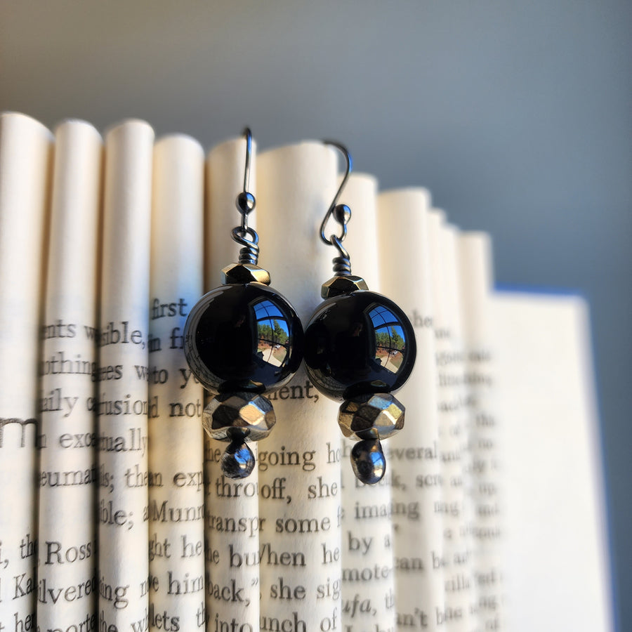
What is the true 3D distance from the spot at pixel 232,348 to the spot at pixel 121,303? 1.9 cm
Estimate the camera's range to the earring at 243,344. 8.7 cm
Could you work out the distance between the earring at 243,344 and the dark ear wire hook at 245,210? 1.9 cm
Could you work out the distance between the spot at pixel 201,470 and the spot at pixel 250,331? 2.1 cm
